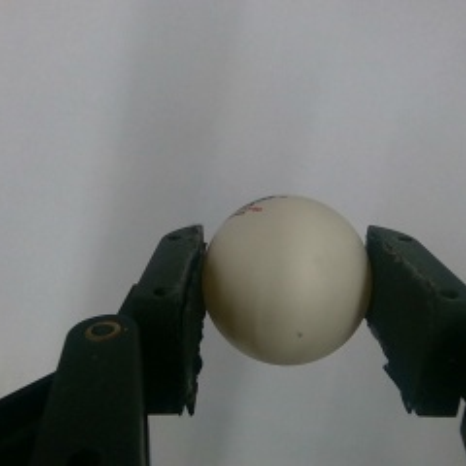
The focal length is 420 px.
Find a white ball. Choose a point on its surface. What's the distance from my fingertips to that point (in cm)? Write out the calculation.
Where the fingertips would meet: at (284, 261), depth ≈ 11.4 cm
White ball: at (286, 278), depth ≈ 7.9 cm
Ahead = object depth − fingertip depth = 7.9 − 11.4 = -3.5 cm
Right of the fingertips ≈ -0.2 cm
Down from the fingertips ≈ 0.1 cm
Total distance = √(ahead² + right² + down²) = √((-3.5)² + (-0.2)² + 0.1²) = 3.5 cm
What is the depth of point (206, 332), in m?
0.243
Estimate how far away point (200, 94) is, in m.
0.246
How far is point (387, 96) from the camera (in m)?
0.224
